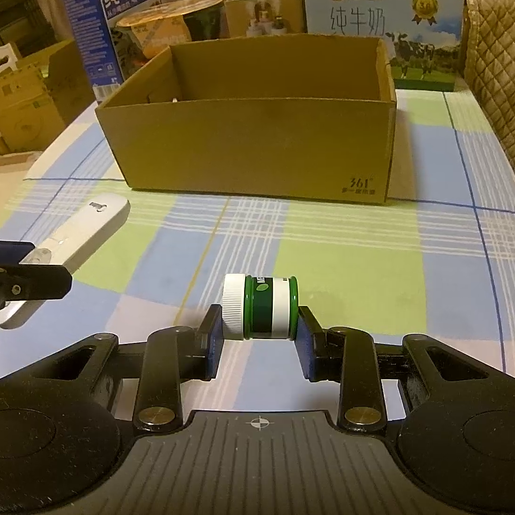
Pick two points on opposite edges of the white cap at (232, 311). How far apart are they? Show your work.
Real size ≈ 2.5 cm
Edge pixels: (231, 338), (234, 273)
Size in the image = √((234 - 231)² + (338 - 273)²) = 65 px
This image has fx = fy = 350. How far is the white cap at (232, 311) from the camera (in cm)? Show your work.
Distance from the camera = focal length · real size / size in the image = 350 · 2.5 / 65 = 13.5 cm
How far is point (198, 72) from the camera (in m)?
0.519
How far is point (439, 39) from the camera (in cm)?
47.3
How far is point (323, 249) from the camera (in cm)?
34.7
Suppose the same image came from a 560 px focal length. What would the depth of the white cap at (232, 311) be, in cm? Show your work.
Distance from the camera = focal length · real size / size in the image = 560 · 2.5 / 65 = 21.5 cm
